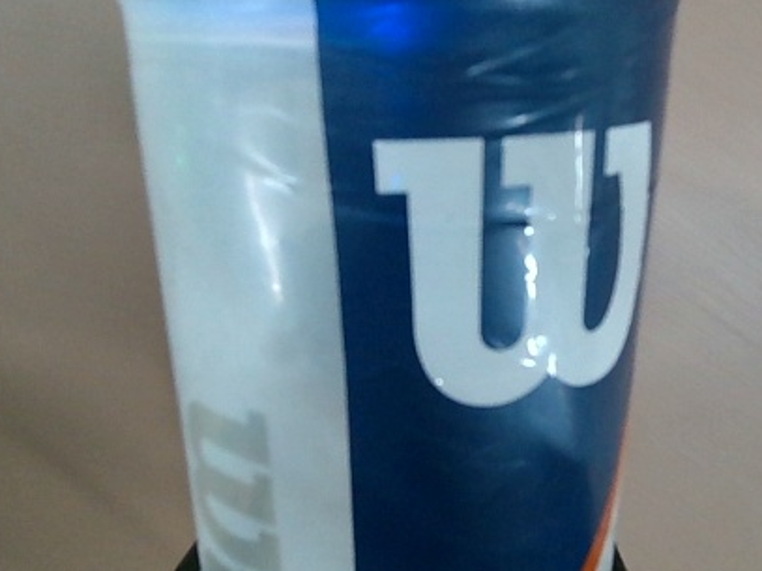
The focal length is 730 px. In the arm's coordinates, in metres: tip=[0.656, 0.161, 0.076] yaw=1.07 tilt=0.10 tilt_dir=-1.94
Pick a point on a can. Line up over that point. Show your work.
Can: pixel (401, 98)
Going straight down, the gripper lands at: (444, 421)
Gap right in the image ≈ 0.012 m (as if seen from straight overhead; perspective puts the point's pixel left of the landing spot)
Gap up in the image ≈ 0.089 m
Image right, in the arm's axes = (cos(yaw), sin(yaw)) = (cos(1.07), sin(1.07)) = (0.480, 0.877)
Image up, in the arm's axes = (-sin(yaw), cos(yaw)) = (-0.877, 0.480)
Move = gap right · image right + gap up · image up = 0.012 · (0.480, 0.877) + 0.089 · (-0.877, 0.480) = (-0.072, 0.053) m
Goal = tip + move = (0.656, 0.161) + (-0.072, 0.053) = (0.584, 0.214) m
Length of the move = √((-0.072)² + 0.053²) = 0.089 m
Lined up already (within 0.02 m)? 0.089 ≥ 0.02, so no
